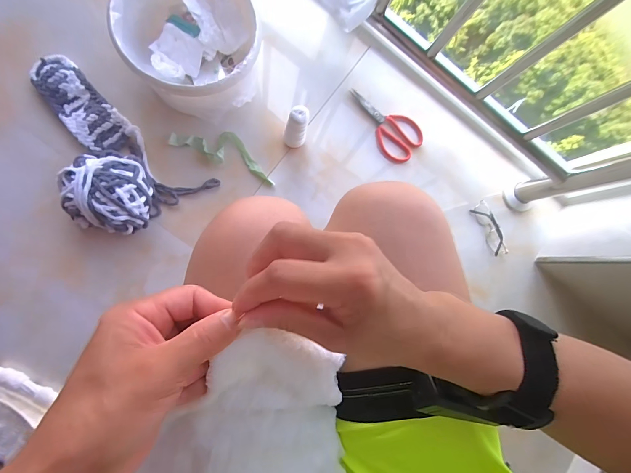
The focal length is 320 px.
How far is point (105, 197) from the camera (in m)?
0.537
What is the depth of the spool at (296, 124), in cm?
62.8
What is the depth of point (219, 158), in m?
0.637
